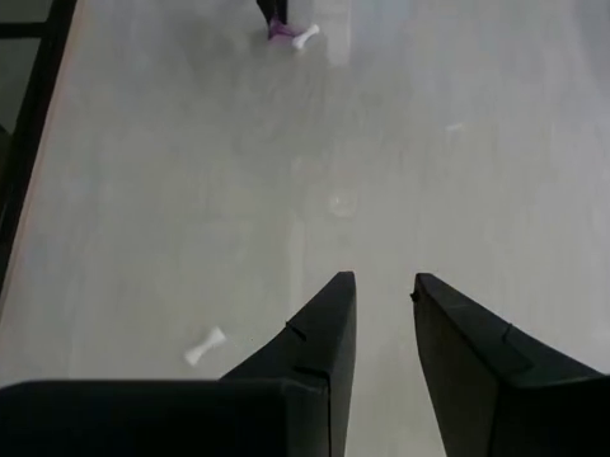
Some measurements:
What 3D move, in the hand's own frame, puts the fingertips on the small white bone near (214, 340) (inches)?

3.7 left / 3.6 down / 4.3 forward

